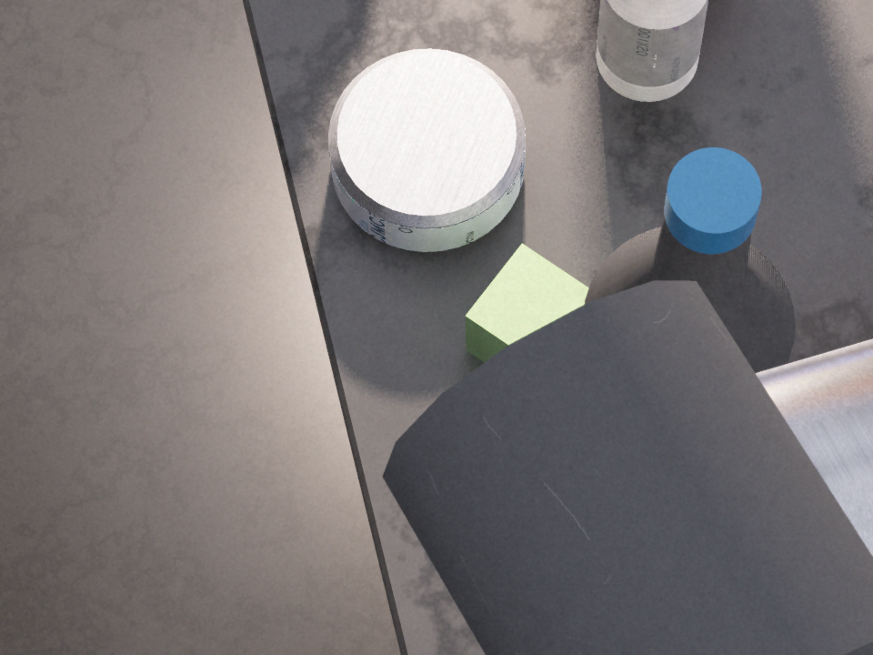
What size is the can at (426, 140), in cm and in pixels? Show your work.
Actual size ≈ 8.8 cm
Endpoints: (426, 49), (426, 252)
Apparent size = 252 − 49 = 203 px
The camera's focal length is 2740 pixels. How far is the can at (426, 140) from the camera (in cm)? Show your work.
Distance = focal length × actual size / apparent size = 2740 × 8.8 / 203 = 118.8 cm
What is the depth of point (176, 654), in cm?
179.1
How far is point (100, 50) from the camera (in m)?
1.952
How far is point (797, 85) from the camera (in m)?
1.218
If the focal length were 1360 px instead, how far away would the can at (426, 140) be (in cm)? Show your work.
Distance = focal length × actual size / apparent size = 1360 × 8.8 / 203 = 59.0 cm
